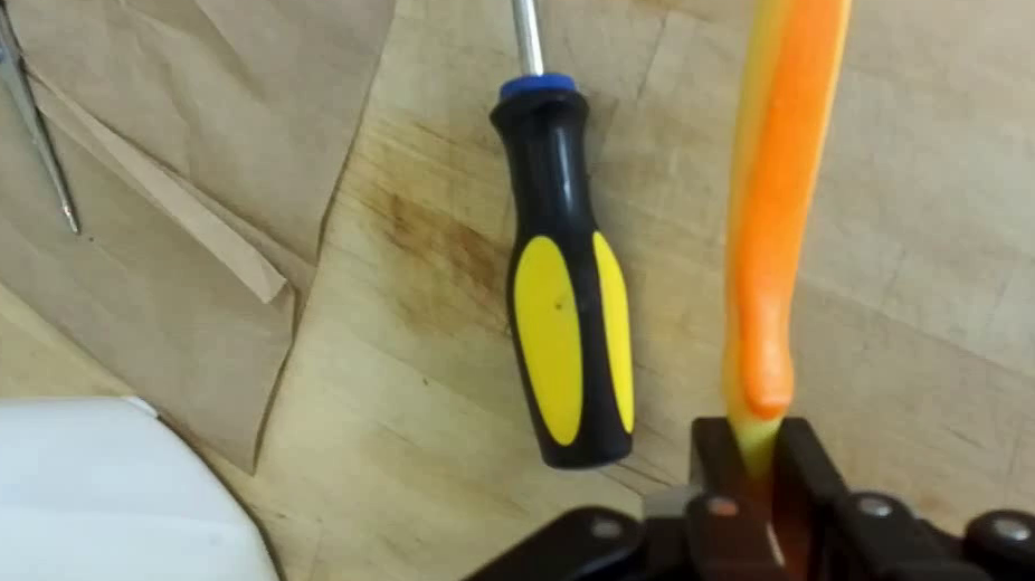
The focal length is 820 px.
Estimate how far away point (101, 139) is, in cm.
28.5
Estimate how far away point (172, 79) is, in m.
0.27
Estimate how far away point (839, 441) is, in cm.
19.8
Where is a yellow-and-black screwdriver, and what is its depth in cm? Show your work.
Position in the image: (573, 318)
Endpoints: (510, 259), (610, 245)
Span in the image = √((610 - 510)² + (259 - 245)²) = 101 px
True span ≈ 2.5 cm
Depth = focal length · true span / span in the image = 820 · 2.5 / 101 = 20.3 cm
